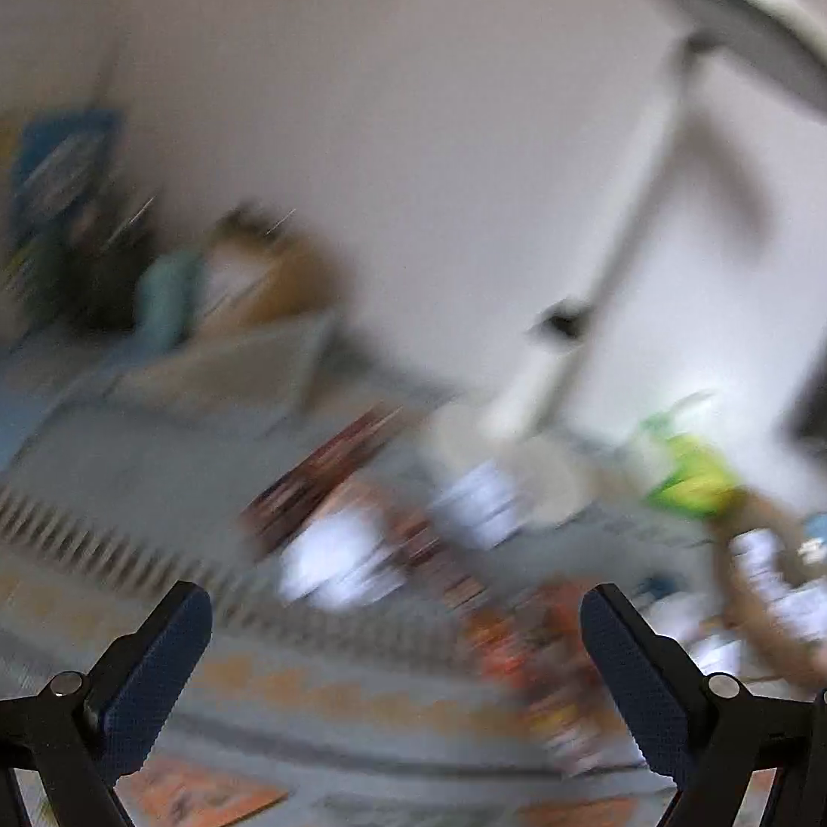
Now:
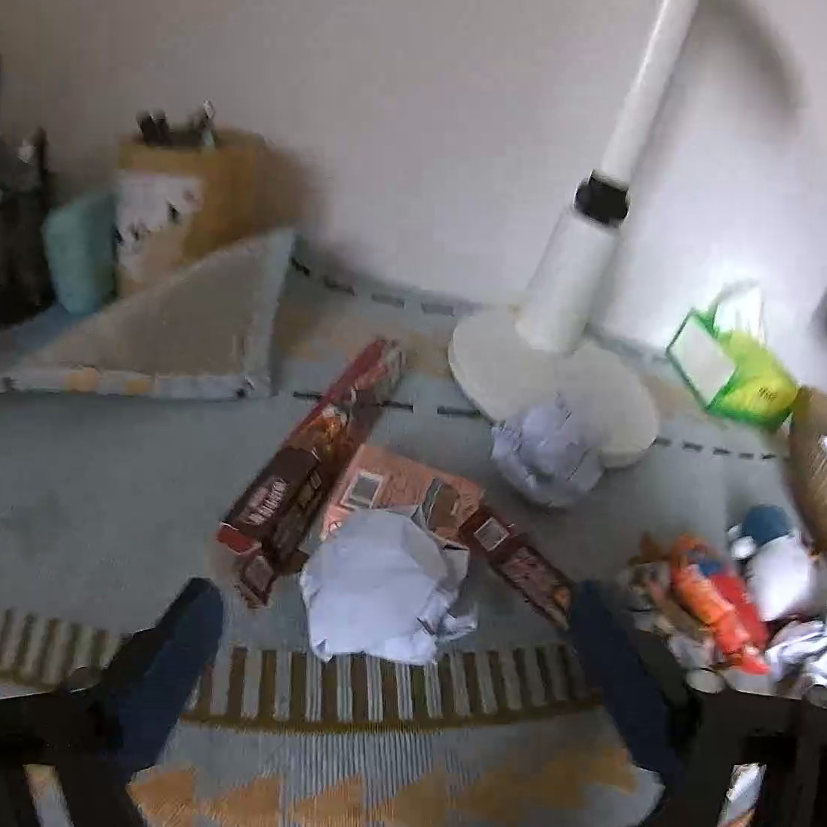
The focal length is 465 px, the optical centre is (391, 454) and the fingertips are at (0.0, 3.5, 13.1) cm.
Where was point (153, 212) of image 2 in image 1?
[228, 285]
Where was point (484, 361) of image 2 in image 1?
[452, 437]
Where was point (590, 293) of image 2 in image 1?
[546, 396]
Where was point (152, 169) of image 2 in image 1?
[233, 254]
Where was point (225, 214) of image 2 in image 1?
[282, 296]
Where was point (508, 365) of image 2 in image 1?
[470, 442]
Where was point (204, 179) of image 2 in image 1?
[270, 270]
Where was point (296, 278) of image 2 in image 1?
[329, 352]
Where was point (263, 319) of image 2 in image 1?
[298, 380]
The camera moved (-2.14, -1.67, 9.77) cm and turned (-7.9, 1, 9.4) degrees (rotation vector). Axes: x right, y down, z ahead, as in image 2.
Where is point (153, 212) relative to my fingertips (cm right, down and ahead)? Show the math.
Same point in image 1: (228, 285)
Lens distortion: too large to triangulate
Depth: about 20.6 cm
Right of the camera: about -13.1 cm
Down from the camera: about -13.4 cm
From the fingertips = (right, down, depth) - fingertips = (-13.1, -13.4, 20.6) - (0.0, 3.5, 13.1) = (-13.1, -16.9, 7.5) cm
If I closed now, would that point be between the fingertips? no
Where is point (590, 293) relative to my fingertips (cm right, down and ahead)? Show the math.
Same point in image 1: (546, 396)
Lens distortion: too large to triangulate
Depth: about 27.6 cm
Right of the camera: about 13.2 cm
Down from the camera: about -10.7 cm
From the fingertips = (right, down, depth) - fingertips = (13.2, -10.7, 27.6) - (0.0, 3.5, 13.1) = (13.2, -14.2, 14.5) cm
If I closed now, would that point be between the fingertips? no
